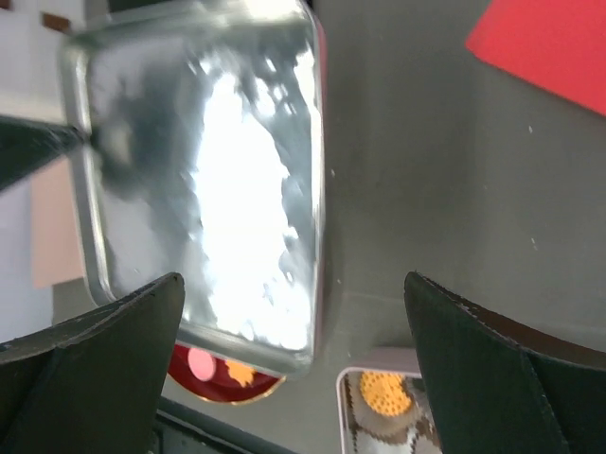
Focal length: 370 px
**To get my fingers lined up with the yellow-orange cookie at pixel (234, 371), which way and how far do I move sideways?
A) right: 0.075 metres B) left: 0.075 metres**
B)

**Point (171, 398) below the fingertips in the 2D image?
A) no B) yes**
B)

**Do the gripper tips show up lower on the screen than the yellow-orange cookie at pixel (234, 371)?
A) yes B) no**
B)

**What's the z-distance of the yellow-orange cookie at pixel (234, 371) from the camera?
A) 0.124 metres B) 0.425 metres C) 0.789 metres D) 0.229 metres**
B)

